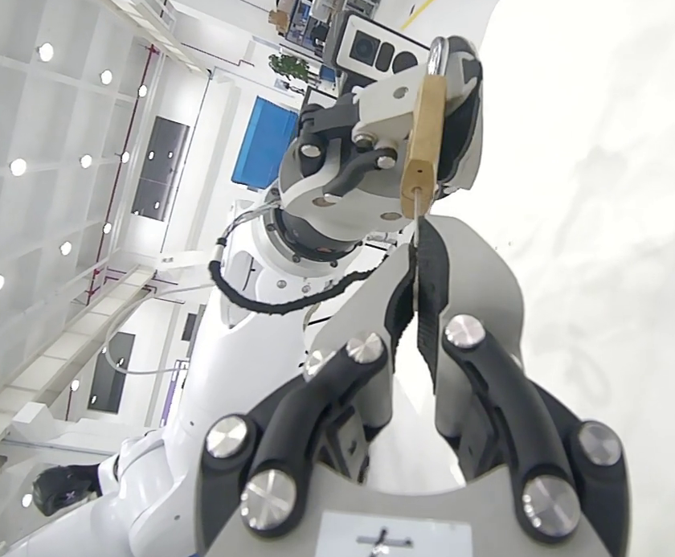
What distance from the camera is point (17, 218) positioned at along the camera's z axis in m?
4.250

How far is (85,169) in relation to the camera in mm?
5159

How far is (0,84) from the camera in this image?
342.9 centimetres

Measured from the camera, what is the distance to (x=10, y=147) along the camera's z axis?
3.819 metres

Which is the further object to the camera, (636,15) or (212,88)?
(212,88)

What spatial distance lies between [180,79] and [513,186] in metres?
6.659

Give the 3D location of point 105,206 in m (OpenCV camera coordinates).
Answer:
(-3.337, -1.051, 5.905)

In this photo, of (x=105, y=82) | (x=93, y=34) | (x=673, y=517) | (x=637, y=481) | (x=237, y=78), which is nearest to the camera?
(x=673, y=517)

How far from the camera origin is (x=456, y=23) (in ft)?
8.488

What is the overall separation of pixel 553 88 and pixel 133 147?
657.7cm

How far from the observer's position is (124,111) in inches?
221.72

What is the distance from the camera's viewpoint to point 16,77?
3.577 metres

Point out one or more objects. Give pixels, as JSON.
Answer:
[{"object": "thin key", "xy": [416, 275]}, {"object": "padlock", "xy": [424, 142]}]

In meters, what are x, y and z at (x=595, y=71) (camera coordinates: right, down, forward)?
(0.234, -0.187, 0.296)

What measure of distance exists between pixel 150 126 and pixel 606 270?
21.945ft

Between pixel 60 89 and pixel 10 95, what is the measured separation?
743 millimetres

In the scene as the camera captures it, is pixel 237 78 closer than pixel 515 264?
No

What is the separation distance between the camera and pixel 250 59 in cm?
575.8
